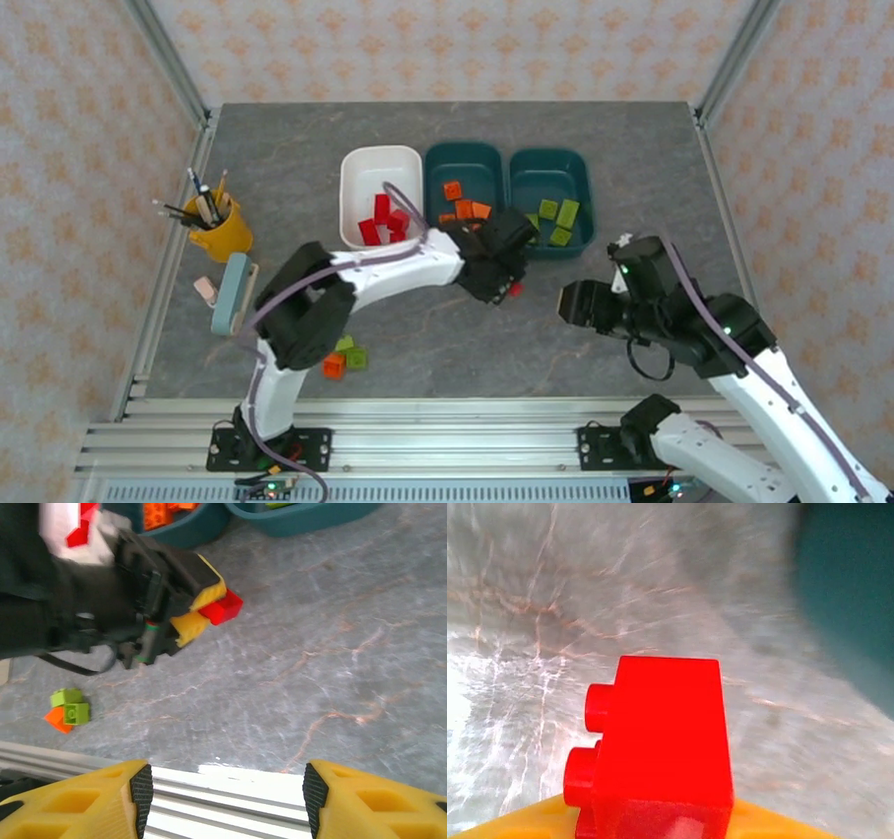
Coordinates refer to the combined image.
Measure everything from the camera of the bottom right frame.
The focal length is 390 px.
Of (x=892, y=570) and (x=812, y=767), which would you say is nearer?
(x=892, y=570)

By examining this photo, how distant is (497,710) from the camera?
0.12 m

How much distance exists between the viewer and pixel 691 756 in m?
0.06

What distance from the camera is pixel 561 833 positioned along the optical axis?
68 mm

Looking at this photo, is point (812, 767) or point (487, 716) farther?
point (812, 767)

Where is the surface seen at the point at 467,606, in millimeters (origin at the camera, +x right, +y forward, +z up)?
(-58, 105, 18)

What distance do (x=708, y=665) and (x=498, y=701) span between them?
7.8cm

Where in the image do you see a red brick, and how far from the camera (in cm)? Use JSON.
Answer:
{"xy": [657, 756], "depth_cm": 6.0}

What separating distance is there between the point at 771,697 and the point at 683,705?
0.13m

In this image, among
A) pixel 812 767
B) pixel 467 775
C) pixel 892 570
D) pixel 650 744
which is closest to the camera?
pixel 650 744

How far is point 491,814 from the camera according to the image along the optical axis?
14.4 centimetres

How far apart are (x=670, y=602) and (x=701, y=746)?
0.08m

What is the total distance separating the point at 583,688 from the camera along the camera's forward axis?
13.7 cm

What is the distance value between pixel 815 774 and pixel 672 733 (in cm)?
21.2

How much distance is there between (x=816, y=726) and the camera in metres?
0.22

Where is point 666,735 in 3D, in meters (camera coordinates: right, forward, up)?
(-0.001, 0.064, -0.011)

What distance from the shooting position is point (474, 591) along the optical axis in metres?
0.10

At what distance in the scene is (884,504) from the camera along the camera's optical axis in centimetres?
11.3
